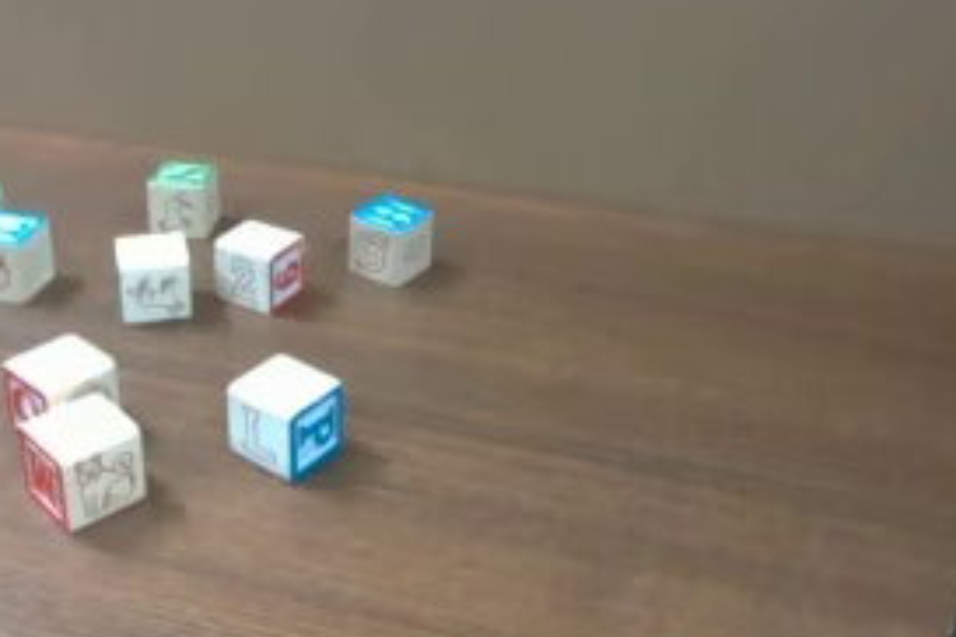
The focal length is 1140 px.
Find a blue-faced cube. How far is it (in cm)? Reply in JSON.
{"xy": [288, 400], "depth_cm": 39.7}
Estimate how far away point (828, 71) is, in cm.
57.3
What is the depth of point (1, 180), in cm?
63.5
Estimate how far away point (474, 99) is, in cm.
63.0
